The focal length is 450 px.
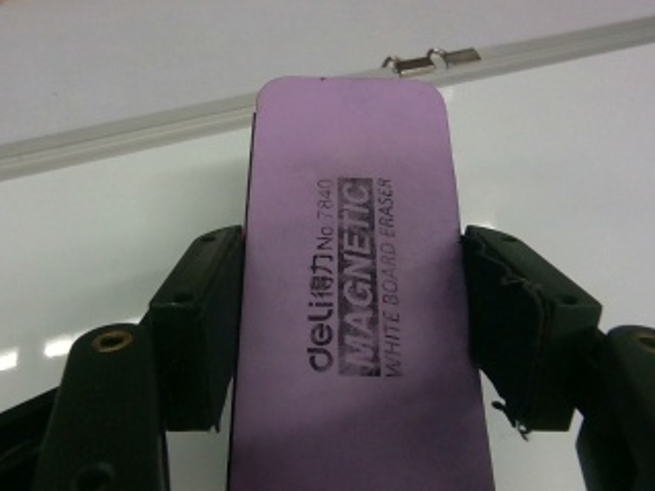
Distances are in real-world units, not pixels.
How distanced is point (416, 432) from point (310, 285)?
33 millimetres

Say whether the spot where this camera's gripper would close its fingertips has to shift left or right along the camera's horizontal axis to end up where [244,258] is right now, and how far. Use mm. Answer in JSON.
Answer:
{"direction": "left", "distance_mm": 23}

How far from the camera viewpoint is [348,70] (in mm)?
220

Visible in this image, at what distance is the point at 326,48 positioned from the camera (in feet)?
0.749

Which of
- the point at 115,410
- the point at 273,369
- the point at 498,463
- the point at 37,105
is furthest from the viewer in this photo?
the point at 37,105

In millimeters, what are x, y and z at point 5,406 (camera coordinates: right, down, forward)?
(-102, 51, 135)

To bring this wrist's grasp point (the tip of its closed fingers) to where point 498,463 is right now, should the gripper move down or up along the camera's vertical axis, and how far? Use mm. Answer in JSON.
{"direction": "down", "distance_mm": 62}

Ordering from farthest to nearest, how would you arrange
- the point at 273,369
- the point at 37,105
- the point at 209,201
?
the point at 37,105 > the point at 209,201 > the point at 273,369

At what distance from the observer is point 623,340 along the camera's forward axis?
0.065 metres

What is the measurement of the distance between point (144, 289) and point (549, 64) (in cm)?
22.0

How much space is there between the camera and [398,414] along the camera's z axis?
7.9 cm

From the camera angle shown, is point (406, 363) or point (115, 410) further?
point (406, 363)

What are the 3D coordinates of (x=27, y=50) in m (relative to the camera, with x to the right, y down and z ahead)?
(-0.148, -0.097, 0.212)

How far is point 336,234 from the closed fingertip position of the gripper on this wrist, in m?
0.022

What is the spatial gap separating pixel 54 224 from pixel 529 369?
6.57 inches

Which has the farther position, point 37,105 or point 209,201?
point 37,105

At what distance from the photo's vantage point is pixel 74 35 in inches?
8.63

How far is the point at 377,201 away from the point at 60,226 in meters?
0.130

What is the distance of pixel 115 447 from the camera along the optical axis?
0.046 meters

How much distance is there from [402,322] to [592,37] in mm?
235

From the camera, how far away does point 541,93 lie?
0.218m

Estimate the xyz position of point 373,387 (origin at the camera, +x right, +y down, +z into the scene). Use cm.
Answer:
(0.8, 2.6, 8.1)

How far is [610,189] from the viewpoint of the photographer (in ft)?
0.642

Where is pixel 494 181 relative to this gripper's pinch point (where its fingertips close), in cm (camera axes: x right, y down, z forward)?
(6.5, -3.5, 7.8)

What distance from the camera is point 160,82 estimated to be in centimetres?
20.9

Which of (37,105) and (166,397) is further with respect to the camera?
(37,105)
